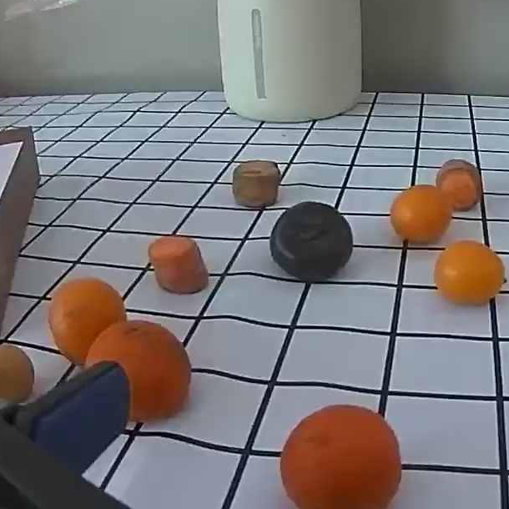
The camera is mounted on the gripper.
Q: If a robot sorting these two by position mixed up its rule and ordered them left-to-right instead of right-to-left, which comes first, the dark round fruit at pixel [313, 237] or the larger orange at pixel [86, 304]?
A: the larger orange
Q: Which way should the wrist shift in the image, left or right, to go from hovering above the larger orange at pixel [86, 304] to hovering above the dark round fruit at pixel [313, 237]?
A: right
